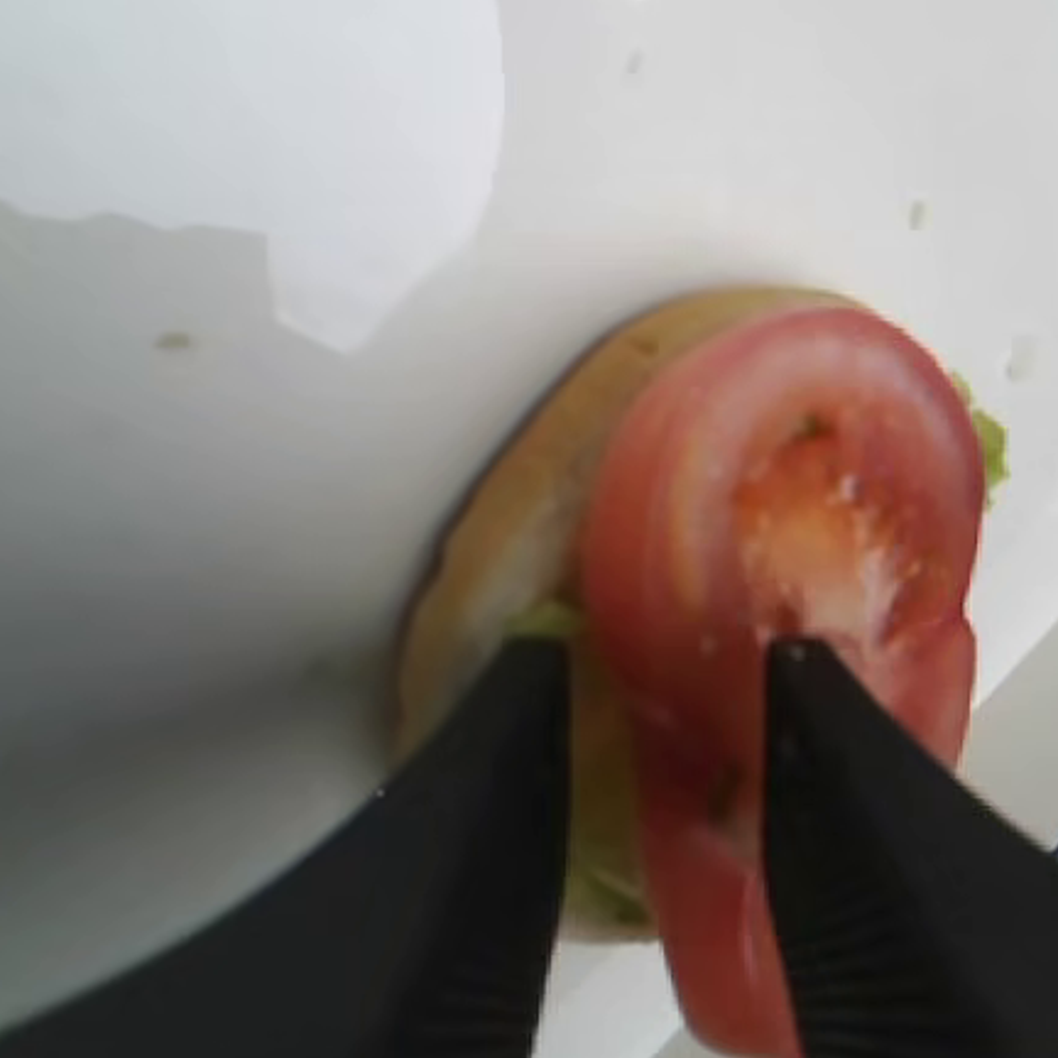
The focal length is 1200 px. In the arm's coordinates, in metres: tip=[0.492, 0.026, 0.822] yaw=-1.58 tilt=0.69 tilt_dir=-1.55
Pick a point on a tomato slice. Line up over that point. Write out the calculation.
Tomato slice: at (792, 481)
Spot straight below the gripper: (665, 720)
Offset right in the image ≈ 0.020 m
Offset up in the image ≈ 0.020 m
Image right, in the arm's axes = (cos(yaw), sin(yaw)) = (cos(-1.58), sin(-1.58)) = (-0.009, -1.000)
Image up, in the arm's axes = (-sin(yaw), cos(yaw)) = (1.000, -0.009)
Move = offset right · image right + offset up · image up = 0.020 · (-0.009, -1.000) + 0.020 · (1.000, -0.009) = (0.020, -0.020) m
Goal = tip + move = (0.492, 0.026) + (0.020, -0.020) = (0.512, 0.006) m
Length of the move = √(0.020² + (-0.020)²) = 0.028 m
Lined up before the move (within 0.02 m)? 0.028 ≥ 0.02, so no
